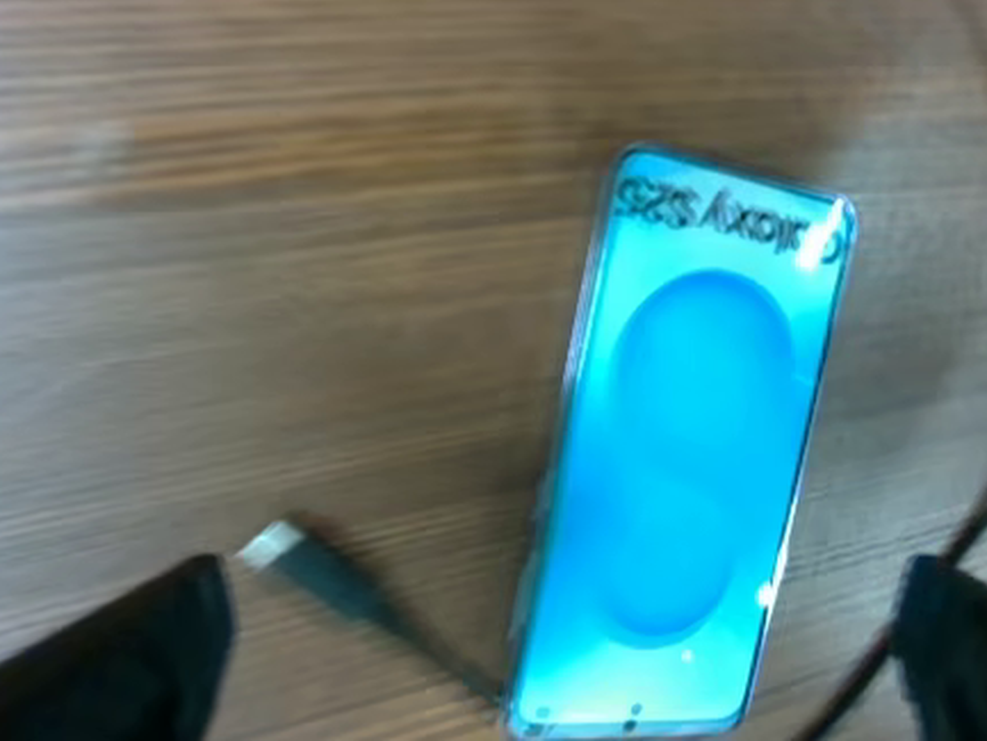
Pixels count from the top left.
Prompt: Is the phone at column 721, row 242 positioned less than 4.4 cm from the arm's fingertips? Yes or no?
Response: no

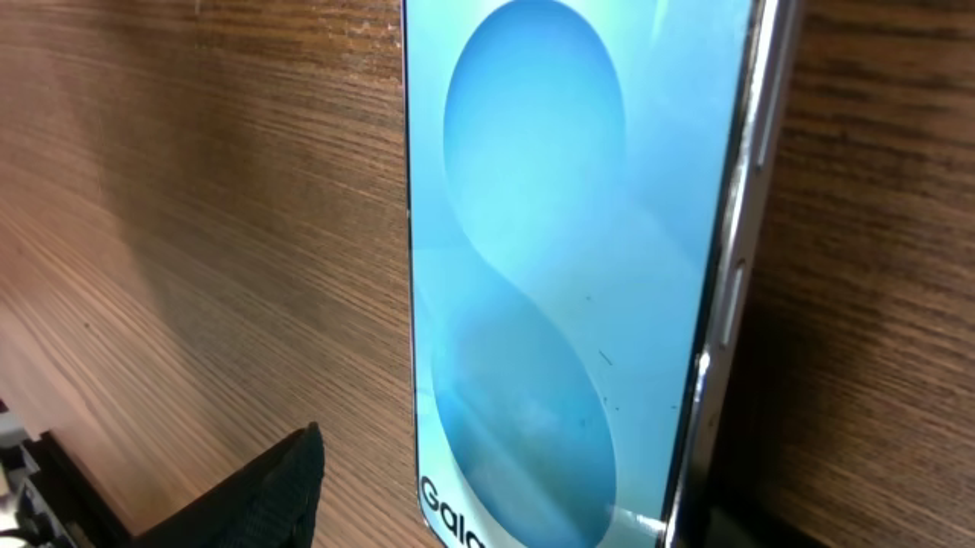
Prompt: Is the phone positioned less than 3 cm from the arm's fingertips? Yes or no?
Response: no

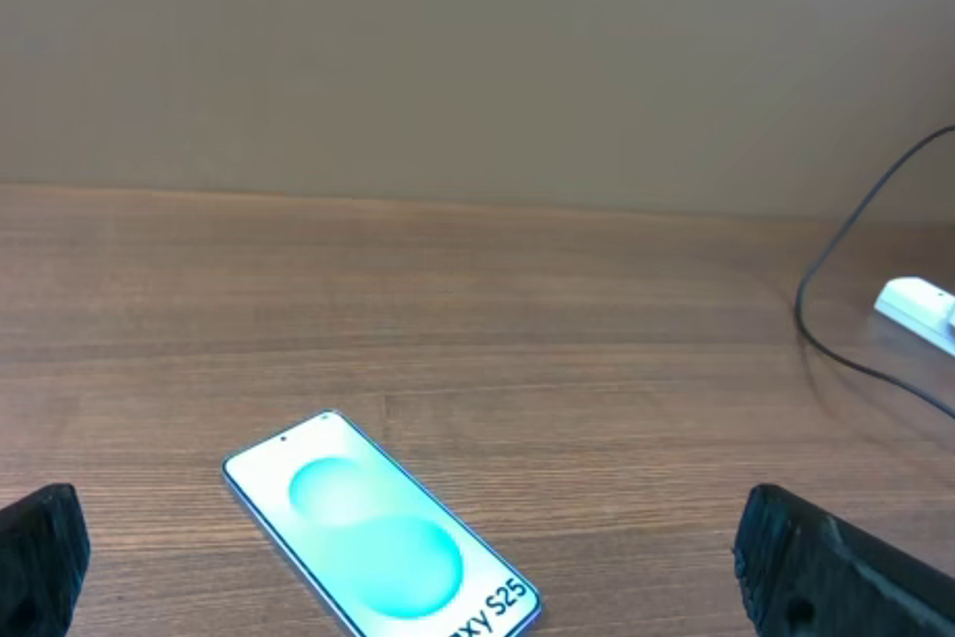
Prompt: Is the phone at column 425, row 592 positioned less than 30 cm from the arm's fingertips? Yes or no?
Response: yes

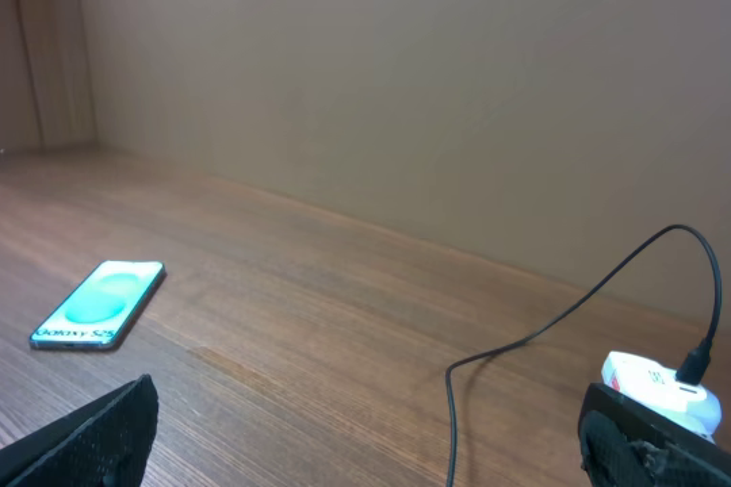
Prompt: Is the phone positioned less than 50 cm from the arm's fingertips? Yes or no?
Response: yes

